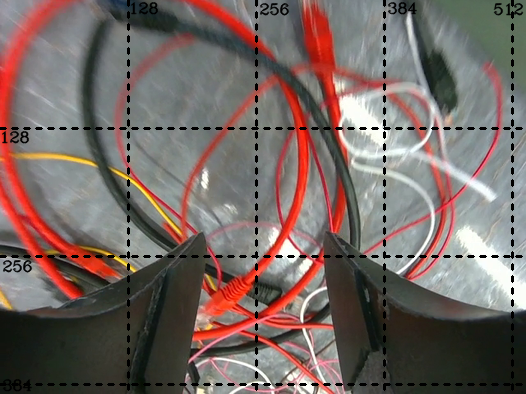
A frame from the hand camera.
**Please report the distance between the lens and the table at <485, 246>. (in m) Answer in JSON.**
{"value_m": 0.220}

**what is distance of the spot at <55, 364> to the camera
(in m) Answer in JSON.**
{"value_m": 0.048}

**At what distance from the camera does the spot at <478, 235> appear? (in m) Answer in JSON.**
{"value_m": 0.217}

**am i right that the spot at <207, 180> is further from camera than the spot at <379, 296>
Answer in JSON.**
{"value": true}

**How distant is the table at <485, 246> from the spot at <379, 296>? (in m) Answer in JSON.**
{"value_m": 0.191}

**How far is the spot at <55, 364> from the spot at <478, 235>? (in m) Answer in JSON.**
{"value_m": 0.243}

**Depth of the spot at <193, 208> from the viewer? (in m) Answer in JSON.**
{"value_m": 0.204}

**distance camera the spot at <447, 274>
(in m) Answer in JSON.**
{"value_m": 0.227}

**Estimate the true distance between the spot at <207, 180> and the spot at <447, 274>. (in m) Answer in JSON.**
{"value_m": 0.179}

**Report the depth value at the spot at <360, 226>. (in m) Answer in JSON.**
{"value_m": 0.211}

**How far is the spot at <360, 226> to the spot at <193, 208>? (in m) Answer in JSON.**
{"value_m": 0.110}

